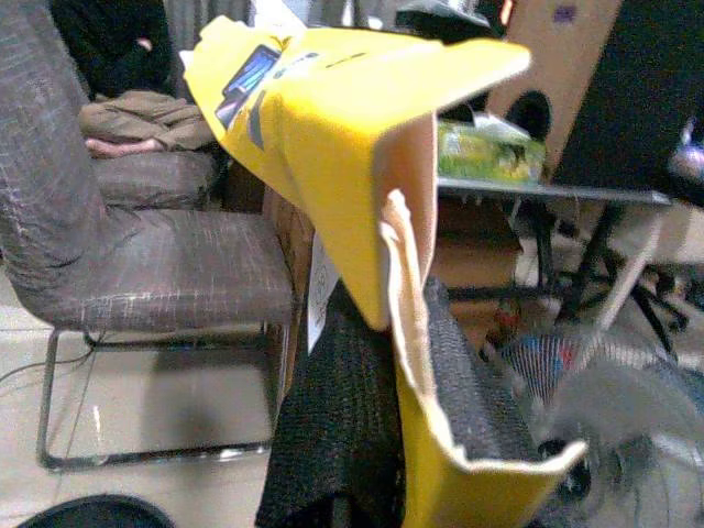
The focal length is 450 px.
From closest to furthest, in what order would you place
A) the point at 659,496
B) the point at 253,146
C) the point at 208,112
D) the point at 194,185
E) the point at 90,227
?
the point at 253,146
the point at 208,112
the point at 659,496
the point at 90,227
the point at 194,185

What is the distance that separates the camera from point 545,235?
0.96m

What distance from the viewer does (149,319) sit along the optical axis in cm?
78.9

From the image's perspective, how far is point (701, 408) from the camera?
0.65 m

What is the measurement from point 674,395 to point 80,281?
99.4cm

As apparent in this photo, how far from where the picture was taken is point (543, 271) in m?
0.96

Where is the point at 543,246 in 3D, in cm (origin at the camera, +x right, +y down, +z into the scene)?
(41.8, -2.7, 96.0)

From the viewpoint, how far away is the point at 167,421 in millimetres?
1065

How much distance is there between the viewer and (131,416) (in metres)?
1.06

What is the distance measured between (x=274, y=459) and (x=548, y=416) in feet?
2.92

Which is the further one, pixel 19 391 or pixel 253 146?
pixel 19 391

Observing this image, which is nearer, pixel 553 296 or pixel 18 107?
pixel 18 107

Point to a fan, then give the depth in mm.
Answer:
(582,406), 772 mm

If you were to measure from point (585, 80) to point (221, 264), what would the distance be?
2.457ft

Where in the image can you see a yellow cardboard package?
[330,142]

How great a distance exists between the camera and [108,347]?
1.23 m

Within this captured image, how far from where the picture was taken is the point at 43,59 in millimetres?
860

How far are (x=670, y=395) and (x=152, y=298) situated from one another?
0.86m

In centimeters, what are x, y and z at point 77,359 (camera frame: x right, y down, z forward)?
(-72.4, 26.4, 117.0)
